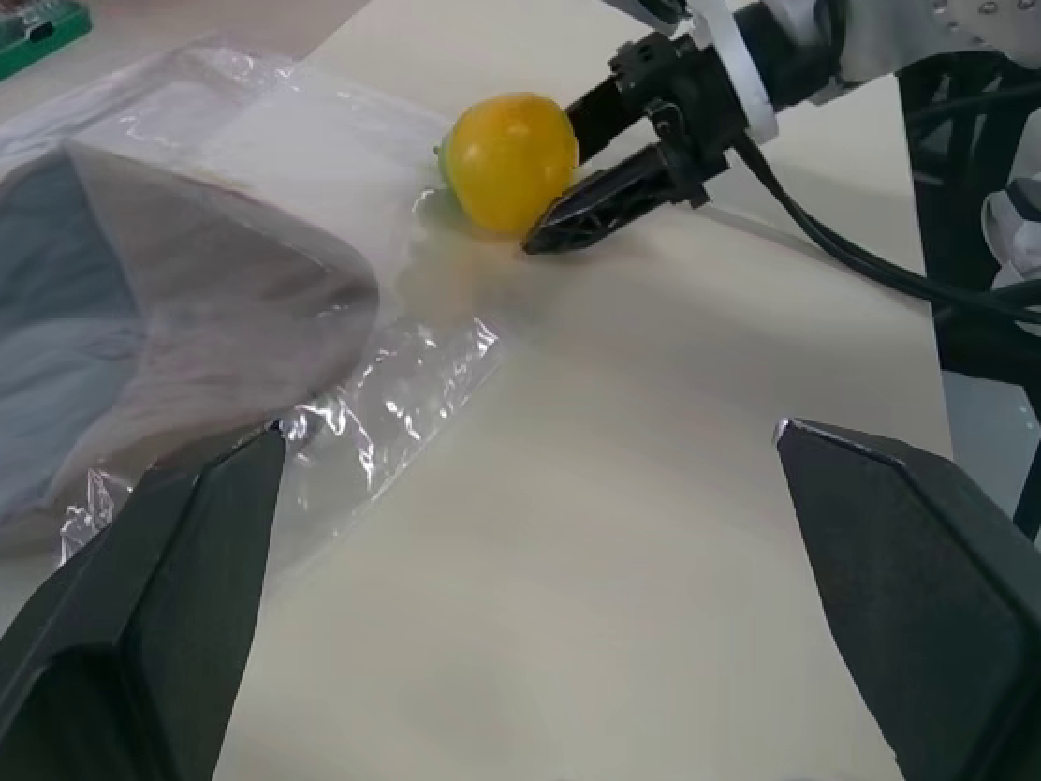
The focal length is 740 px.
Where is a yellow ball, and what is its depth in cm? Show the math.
Location: (506, 158)
Endpoints: (462, 208), (556, 104)
Size in the image = √((556 − 462)² + (208 − 104)²) = 140 px
Physical size ≈ 6.2 cm
Depth = focal length × physical size / size in the image = 740 × 6.2 / 140 = 32.8 cm
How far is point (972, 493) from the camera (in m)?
0.073
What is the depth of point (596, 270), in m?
0.341
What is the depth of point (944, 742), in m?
0.069
